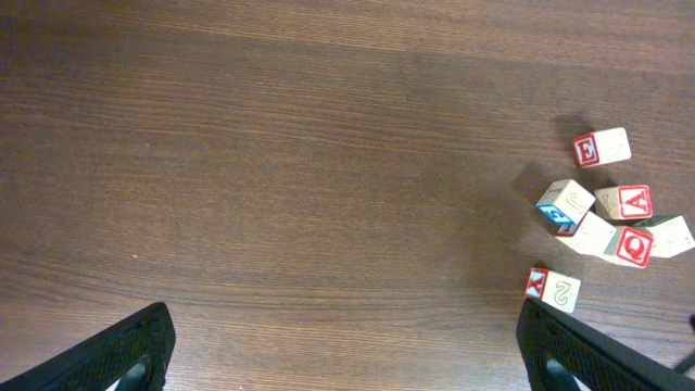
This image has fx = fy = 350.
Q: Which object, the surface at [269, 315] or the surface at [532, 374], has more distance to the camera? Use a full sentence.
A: Checking the surface at [269, 315] against the surface at [532, 374], the farther from the camera turns out to be the surface at [269, 315].
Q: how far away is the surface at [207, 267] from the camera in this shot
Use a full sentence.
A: The camera depth at the surface at [207, 267] is 33.4 centimeters.
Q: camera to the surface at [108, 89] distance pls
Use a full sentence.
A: The picture puts the surface at [108, 89] at a depth of 34.9 centimeters.
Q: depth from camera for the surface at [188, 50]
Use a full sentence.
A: In this image, the depth of the surface at [188, 50] is roughly 35.5 centimeters.
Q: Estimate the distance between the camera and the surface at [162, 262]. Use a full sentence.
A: The depth of the surface at [162, 262] is 33.4 centimeters.
